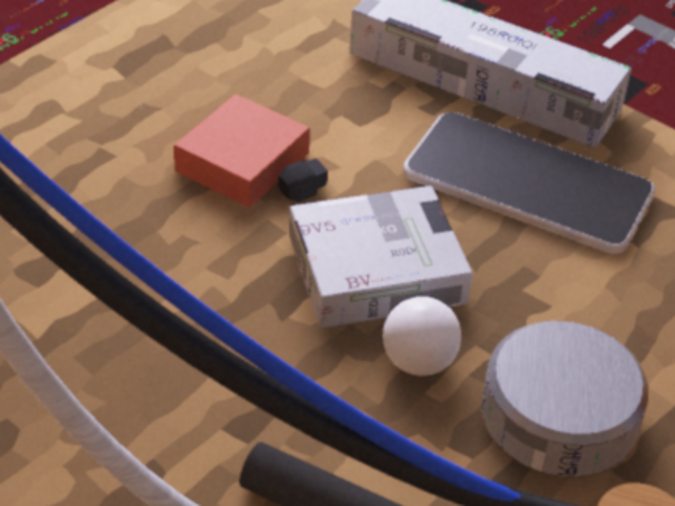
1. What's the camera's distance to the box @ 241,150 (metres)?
The distance between the lens and the box @ 241,150 is 0.868 metres.
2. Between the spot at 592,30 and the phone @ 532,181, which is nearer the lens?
Looking at the phone @ 532,181 and the spot at 592,30, what sits nearer the lens is the phone @ 532,181.
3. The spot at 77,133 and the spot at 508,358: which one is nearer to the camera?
In this photo, of the spot at 77,133 and the spot at 508,358, the one closer to the camera is the spot at 508,358.
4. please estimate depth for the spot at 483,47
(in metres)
The distance between the lens and the spot at 483,47 is 0.932 metres.
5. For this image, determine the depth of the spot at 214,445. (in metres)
Seen from the camera, the spot at 214,445 lies at a depth of 0.731 metres.
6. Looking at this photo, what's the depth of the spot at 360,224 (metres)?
The camera sees the spot at 360,224 at a depth of 0.818 metres.
